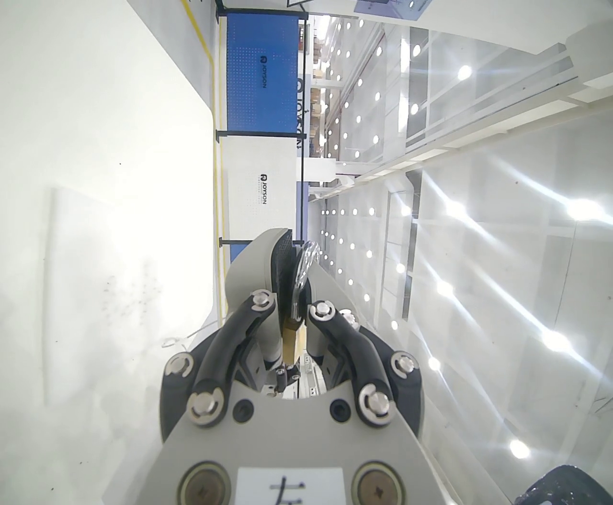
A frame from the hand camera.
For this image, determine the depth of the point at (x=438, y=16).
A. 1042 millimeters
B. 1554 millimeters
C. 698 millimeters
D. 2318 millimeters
D. 2318 millimeters

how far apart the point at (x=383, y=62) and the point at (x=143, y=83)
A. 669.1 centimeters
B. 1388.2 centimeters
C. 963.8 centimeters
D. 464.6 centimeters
C. 963.8 centimeters

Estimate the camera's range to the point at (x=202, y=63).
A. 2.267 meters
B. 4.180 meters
A. 2.267 meters

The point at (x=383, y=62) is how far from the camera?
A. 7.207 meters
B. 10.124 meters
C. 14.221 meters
A. 7.207 meters

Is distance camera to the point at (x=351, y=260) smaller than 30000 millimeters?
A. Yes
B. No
A. Yes

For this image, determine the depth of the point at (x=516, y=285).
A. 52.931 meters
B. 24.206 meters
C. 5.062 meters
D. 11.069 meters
C. 5.062 meters

